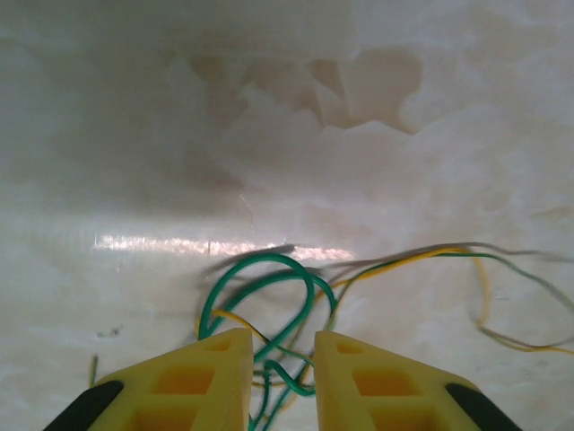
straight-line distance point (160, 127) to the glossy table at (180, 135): 0.6 centimeters.
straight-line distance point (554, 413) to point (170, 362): 29.2 centimeters.
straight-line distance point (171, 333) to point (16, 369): 5.7 centimeters.
